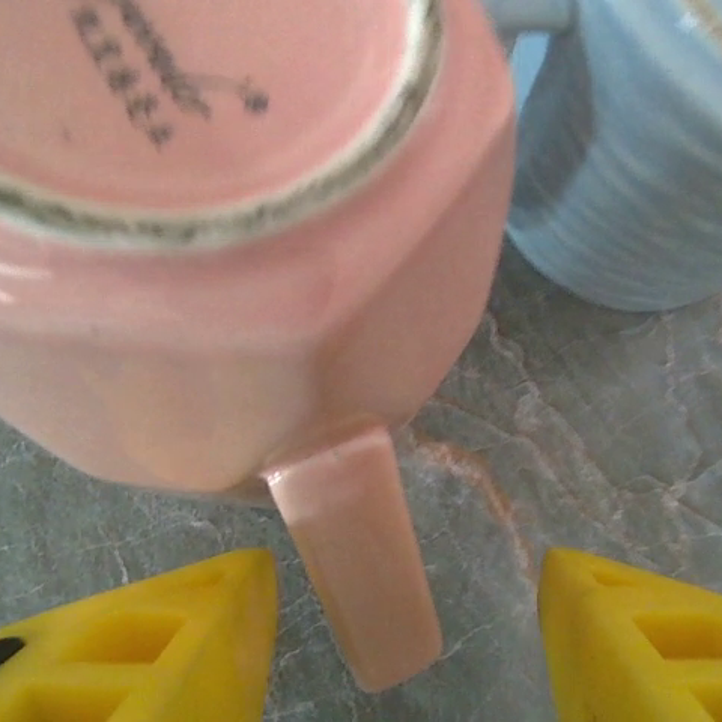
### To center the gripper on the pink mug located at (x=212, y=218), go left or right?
That's left.

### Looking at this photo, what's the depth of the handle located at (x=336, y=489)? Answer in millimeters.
Roughly 69 mm from the viewpoint.

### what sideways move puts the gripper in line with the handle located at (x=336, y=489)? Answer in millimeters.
It's 9 mm to the left.

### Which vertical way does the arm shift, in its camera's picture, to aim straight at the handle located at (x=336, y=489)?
I'd say up.

